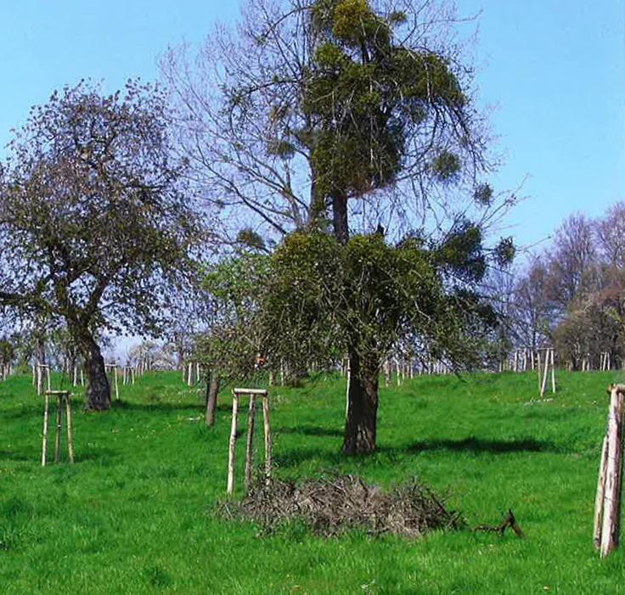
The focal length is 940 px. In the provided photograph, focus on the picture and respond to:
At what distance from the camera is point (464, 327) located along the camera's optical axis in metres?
19.6

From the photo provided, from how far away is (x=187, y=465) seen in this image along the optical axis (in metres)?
19.0

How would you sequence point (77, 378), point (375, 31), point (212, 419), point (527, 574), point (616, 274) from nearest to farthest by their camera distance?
point (527, 574), point (375, 31), point (212, 419), point (77, 378), point (616, 274)

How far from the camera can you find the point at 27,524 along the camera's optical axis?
1264cm

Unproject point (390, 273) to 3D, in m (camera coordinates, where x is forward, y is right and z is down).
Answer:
(18.44, 1.53, -0.47)

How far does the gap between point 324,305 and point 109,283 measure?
15722 mm

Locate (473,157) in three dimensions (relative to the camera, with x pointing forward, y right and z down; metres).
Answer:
(20.95, 3.60, -3.14)

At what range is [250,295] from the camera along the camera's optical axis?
62.8 ft

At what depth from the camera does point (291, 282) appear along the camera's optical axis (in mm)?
18547

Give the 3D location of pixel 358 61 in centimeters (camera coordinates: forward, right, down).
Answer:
(2045, 101, -516)

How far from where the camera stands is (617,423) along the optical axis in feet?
31.8

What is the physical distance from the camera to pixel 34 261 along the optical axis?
31.5m

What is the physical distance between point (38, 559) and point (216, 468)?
8.11 m

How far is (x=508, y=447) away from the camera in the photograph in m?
20.2

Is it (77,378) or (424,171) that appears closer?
(424,171)

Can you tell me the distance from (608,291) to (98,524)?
2030 inches

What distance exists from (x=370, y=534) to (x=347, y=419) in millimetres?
9267

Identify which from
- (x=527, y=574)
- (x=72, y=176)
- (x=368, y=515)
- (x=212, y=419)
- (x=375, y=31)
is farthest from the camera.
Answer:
(x=72, y=176)

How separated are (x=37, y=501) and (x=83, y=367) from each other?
18565mm

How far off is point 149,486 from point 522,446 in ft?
28.3

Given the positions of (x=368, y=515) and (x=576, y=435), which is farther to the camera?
(x=576, y=435)

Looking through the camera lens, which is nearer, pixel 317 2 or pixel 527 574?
pixel 527 574

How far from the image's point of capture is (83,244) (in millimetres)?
31422
